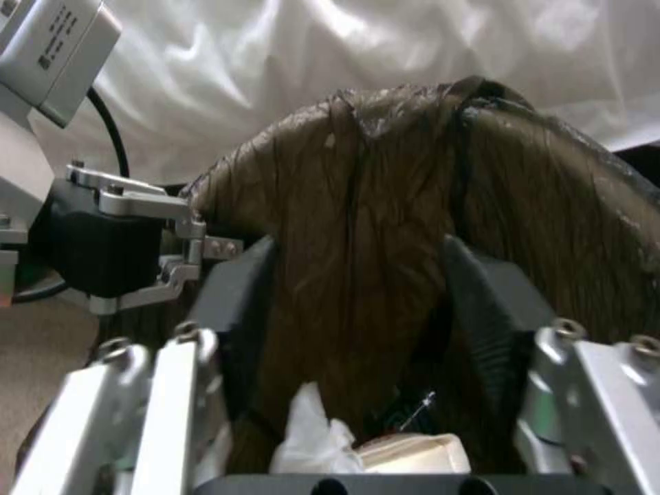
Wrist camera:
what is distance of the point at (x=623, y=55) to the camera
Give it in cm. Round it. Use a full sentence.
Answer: The z-distance from the camera to the point at (x=623, y=55) is 28 centimetres.
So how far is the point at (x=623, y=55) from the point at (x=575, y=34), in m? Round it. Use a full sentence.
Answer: The estimated distance from the point at (x=575, y=34) to the point at (x=623, y=55) is 0.04 metres.
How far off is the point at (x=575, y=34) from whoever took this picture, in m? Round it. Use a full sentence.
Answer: Measured from the camera, the point at (x=575, y=34) is 0.28 metres away.
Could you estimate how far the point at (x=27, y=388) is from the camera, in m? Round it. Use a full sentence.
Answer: The range from the camera to the point at (x=27, y=388) is 0.54 metres.
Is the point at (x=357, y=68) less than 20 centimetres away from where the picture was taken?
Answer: No
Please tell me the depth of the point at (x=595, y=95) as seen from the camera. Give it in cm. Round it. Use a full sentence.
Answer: From where the picture was taken, the point at (x=595, y=95) is about 30 centimetres away.
